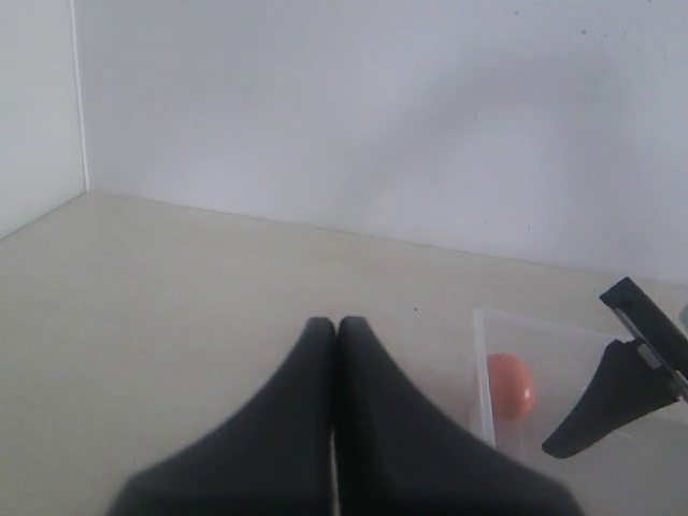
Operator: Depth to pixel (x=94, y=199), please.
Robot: 0.749 m
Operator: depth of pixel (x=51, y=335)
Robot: 0.460 m
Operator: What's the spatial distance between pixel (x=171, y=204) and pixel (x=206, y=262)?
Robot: 0.184 m
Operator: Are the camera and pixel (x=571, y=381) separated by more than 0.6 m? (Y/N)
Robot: N
